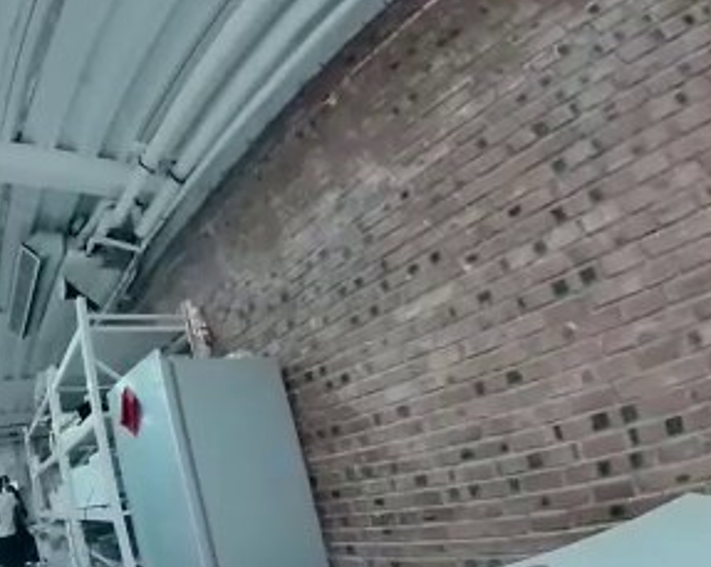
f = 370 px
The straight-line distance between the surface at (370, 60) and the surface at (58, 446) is 8 feet.
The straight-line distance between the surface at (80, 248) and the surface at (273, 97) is 5 feet.
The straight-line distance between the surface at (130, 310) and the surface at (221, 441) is 6 feet.
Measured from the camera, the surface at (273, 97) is 5 feet away.
